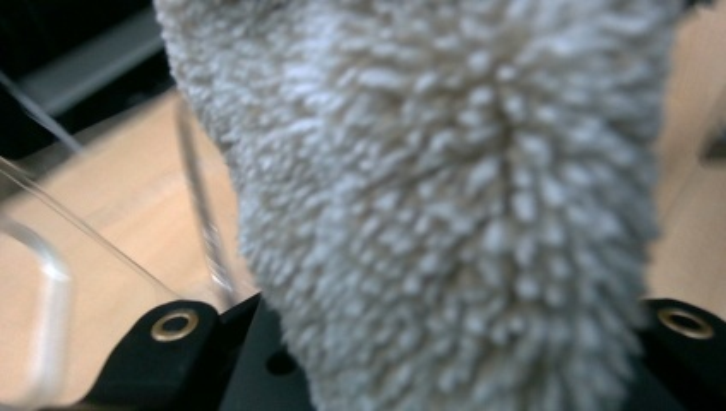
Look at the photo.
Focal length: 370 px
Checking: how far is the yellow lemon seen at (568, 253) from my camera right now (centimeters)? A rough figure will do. not visible
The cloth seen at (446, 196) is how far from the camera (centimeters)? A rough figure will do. 6 centimeters
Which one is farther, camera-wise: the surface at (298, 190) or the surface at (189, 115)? the surface at (189, 115)
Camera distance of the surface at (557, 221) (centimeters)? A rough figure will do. 5 centimeters
